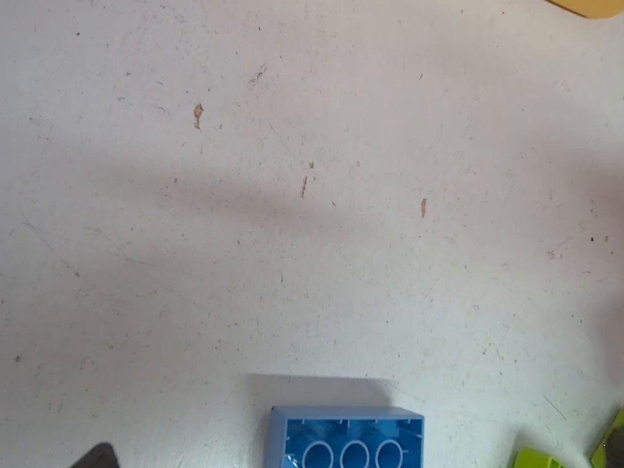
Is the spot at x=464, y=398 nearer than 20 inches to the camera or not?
yes
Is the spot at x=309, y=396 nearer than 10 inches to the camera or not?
yes
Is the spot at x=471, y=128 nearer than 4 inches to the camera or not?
no
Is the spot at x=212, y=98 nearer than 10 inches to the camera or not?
yes
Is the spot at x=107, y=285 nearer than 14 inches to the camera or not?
yes
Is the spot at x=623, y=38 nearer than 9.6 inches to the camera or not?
no
